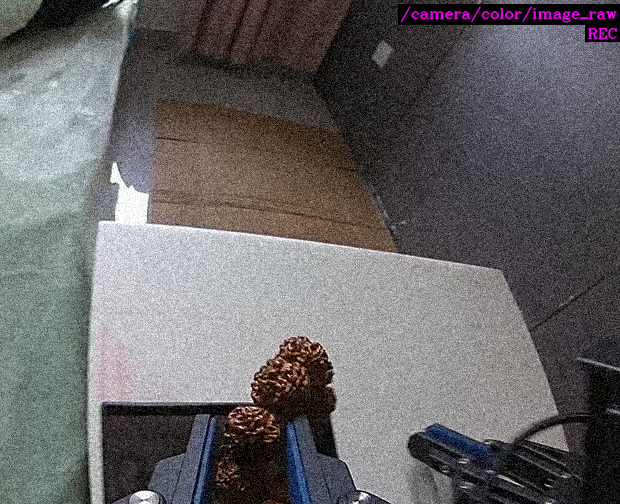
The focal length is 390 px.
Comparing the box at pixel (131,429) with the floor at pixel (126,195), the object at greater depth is the floor.
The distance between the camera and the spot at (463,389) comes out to 303 mm.
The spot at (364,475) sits 217 mm from the camera.
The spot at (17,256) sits 204 mm from the camera.
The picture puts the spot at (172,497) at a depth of 68 mm.
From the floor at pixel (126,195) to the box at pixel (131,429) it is 840 mm.
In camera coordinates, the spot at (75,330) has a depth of 201 mm.
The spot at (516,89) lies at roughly 789 mm from the camera.
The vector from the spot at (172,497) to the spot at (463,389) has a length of 291 mm.
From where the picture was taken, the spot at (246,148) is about 1158 mm away.
